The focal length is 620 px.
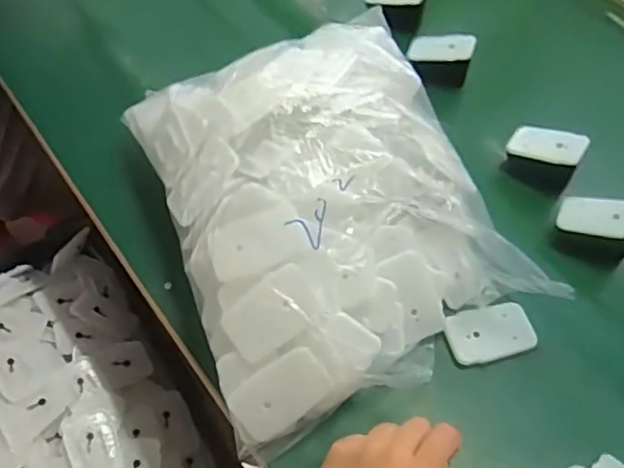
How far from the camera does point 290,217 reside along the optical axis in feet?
1.447

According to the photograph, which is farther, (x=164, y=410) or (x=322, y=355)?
(x=164, y=410)

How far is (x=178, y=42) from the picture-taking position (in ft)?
2.646

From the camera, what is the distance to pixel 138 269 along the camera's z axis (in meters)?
0.530

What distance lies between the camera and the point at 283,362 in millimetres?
427

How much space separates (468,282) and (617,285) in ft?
0.511

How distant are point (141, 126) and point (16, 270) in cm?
28.0

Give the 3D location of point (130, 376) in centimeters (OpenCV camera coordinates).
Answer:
(-18.7, 14.6, 62.8)

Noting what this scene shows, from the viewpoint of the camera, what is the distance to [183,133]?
0.499 meters

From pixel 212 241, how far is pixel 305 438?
159 mm

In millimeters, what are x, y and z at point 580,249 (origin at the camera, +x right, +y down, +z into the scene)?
(246, 15, 568)

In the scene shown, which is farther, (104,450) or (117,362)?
(117,362)

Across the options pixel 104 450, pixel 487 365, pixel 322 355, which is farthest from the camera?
pixel 104 450

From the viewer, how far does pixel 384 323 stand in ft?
1.538

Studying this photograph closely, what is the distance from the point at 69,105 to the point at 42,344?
11.07 inches

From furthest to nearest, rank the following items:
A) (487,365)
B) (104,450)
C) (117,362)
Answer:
1. (117,362)
2. (104,450)
3. (487,365)

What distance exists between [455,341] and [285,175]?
188 millimetres

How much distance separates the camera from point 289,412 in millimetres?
428

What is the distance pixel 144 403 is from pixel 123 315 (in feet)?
0.392

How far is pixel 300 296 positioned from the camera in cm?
43.6

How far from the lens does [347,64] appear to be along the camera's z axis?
1.696 ft

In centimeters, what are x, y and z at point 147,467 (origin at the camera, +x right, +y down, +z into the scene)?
(-15.3, 21.7, 56.1)

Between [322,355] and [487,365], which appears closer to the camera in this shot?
[322,355]
